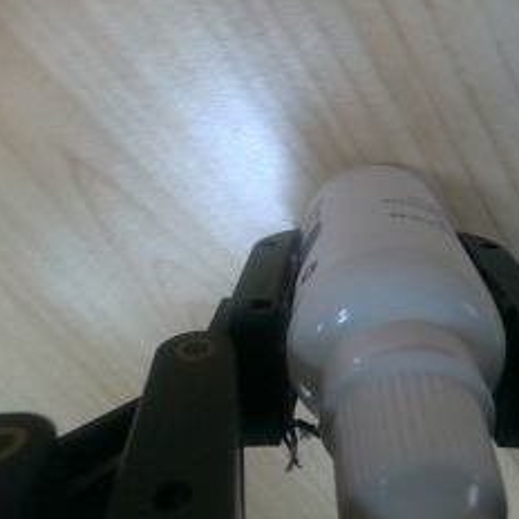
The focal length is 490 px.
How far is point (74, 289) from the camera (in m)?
0.132
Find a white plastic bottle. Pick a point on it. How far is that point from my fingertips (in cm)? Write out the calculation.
Where the fingertips would meet: at (364, 278), depth ~ 11.2 cm
White plastic bottle: at (397, 332), depth ~ 6.4 cm
Ahead = object depth - fingertip depth = 6.4 - 11.2 = -4.8 cm
Right of the fingertips ~ 0.1 cm
Down from the fingertips ~ 0.4 cm
Straight-line distance = sqrt(ahead**2 + right**2 + down**2) = sqrt((-4.8)**2 + 0.1**2 + 0.4**2) = 4.8 cm
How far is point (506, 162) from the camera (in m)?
0.107
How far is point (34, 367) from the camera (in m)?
0.146
